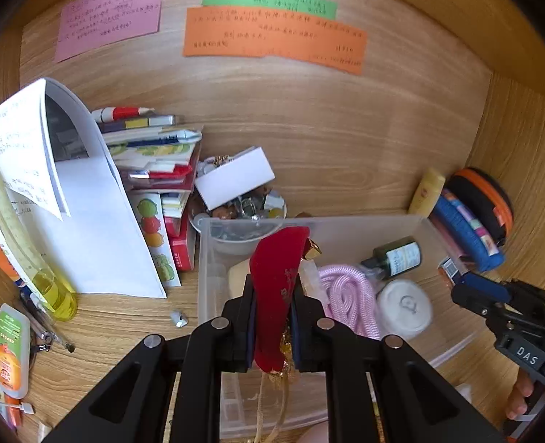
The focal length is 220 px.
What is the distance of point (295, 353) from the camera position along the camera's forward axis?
69 mm

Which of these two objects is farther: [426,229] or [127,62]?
[426,229]

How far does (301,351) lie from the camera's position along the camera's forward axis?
0.220 ft

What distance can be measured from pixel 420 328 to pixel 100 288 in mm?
319

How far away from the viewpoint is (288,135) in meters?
0.258

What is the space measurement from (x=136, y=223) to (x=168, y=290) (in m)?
0.097

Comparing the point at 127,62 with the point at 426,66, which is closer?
the point at 127,62

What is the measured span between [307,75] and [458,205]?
1.035 feet

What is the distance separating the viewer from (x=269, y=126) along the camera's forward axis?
9.65 inches

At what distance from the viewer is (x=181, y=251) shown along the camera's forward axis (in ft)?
0.629

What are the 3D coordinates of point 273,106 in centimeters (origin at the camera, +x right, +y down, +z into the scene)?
(0.2, -13.1, 23.1)

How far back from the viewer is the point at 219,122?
227 mm

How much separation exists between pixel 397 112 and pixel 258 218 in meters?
0.264

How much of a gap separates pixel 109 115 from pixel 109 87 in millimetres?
35

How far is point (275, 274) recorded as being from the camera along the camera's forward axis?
10.4cm

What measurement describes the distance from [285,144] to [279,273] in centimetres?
20.0

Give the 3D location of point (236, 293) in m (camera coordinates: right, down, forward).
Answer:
(-0.026, 0.051, 0.153)

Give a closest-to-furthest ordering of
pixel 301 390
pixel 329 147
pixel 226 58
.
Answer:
pixel 301 390 → pixel 226 58 → pixel 329 147

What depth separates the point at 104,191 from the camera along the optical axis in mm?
113

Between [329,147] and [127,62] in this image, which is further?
[329,147]

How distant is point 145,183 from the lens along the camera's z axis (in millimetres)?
130

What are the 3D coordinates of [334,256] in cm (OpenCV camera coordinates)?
(7.2, 4.0, 24.7)

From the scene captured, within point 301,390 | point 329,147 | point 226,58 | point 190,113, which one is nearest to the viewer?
point 301,390
